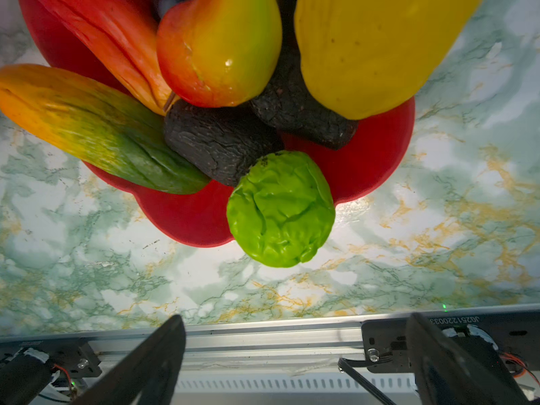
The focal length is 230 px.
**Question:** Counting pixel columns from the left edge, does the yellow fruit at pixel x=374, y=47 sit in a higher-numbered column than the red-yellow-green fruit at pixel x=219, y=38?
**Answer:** yes

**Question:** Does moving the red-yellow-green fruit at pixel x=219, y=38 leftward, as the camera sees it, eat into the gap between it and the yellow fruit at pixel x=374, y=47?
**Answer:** no

